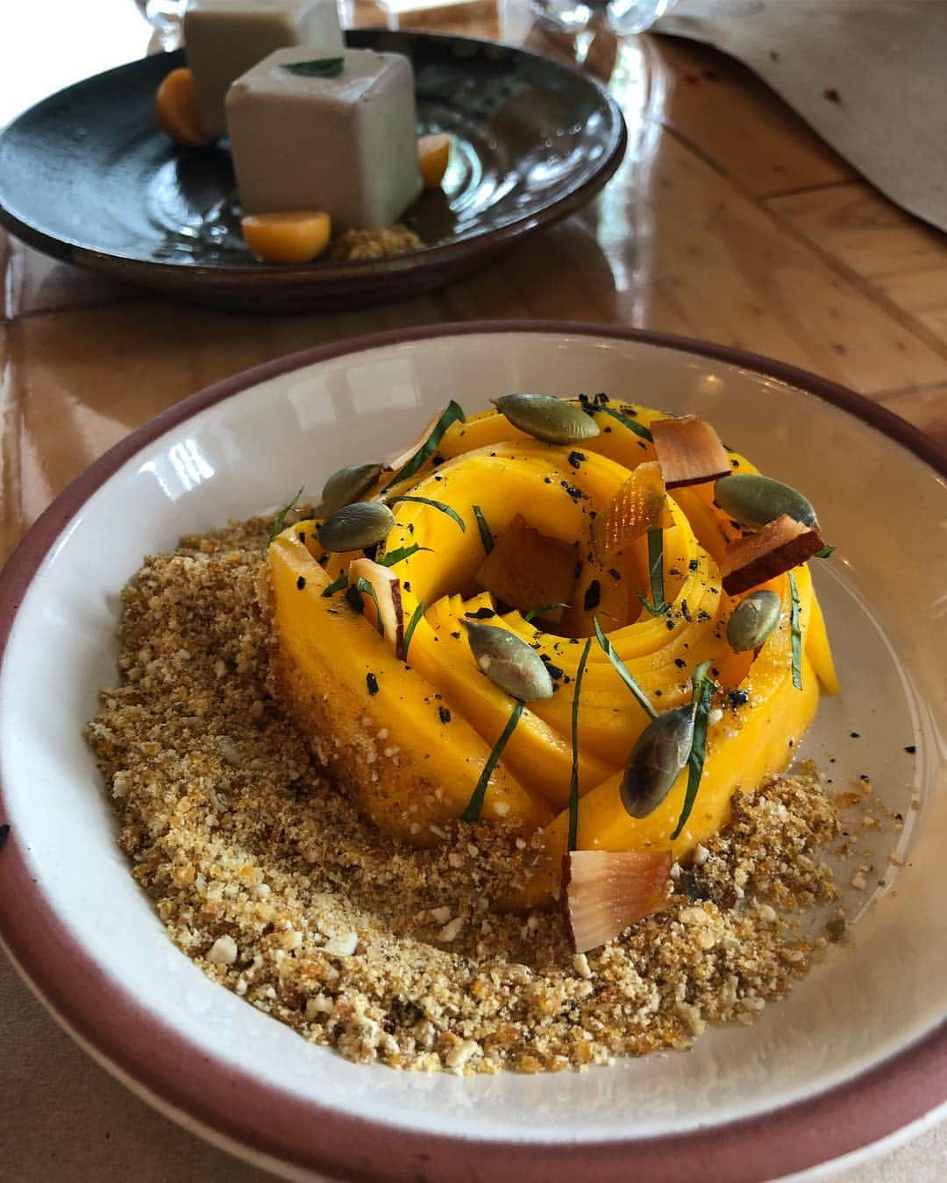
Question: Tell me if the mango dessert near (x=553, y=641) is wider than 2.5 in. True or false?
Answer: true

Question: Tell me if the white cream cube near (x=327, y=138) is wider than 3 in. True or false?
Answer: false

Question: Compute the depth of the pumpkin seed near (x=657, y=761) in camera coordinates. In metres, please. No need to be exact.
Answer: approximately 0.22 m

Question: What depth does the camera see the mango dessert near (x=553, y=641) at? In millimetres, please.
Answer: approximately 241 mm

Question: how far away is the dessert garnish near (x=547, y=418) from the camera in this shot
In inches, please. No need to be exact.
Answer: approximately 10 in

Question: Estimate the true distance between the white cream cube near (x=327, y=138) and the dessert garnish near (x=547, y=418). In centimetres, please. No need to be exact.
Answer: approximately 14 cm

